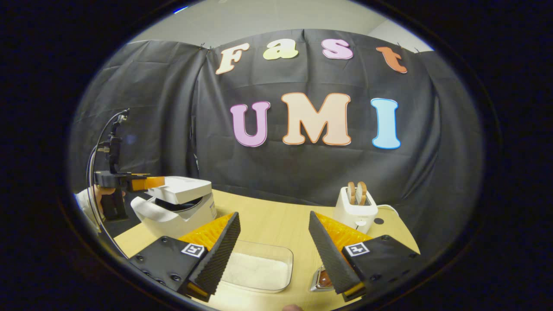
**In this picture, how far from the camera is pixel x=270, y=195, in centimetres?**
81.6 centimetres

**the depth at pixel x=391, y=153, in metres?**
0.534 metres

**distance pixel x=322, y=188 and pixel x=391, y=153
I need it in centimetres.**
43.9 centimetres

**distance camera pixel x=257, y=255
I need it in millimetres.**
314 millimetres

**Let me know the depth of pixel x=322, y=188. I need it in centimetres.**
71.3 centimetres

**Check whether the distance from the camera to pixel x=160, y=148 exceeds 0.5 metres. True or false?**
true

